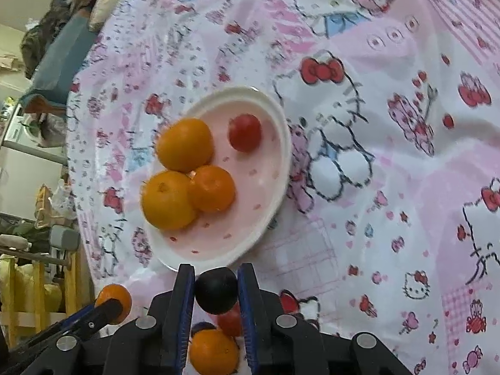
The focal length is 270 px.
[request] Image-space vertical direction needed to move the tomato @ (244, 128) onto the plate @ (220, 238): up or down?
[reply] down
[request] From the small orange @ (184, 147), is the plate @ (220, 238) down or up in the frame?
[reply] down
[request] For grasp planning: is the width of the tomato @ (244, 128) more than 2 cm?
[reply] Yes.
